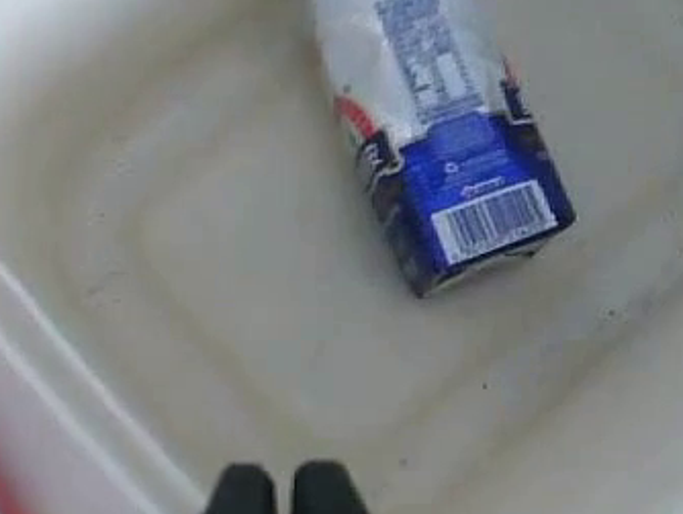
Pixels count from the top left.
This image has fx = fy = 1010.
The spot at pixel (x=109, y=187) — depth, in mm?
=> 317 mm
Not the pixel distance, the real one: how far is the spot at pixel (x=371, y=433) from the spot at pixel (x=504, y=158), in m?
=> 0.092 m
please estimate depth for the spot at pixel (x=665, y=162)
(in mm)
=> 338 mm
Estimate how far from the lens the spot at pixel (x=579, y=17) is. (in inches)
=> 13.8 in
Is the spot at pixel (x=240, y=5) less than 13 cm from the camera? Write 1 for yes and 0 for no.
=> 0
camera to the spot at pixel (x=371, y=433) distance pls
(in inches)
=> 12.1 in
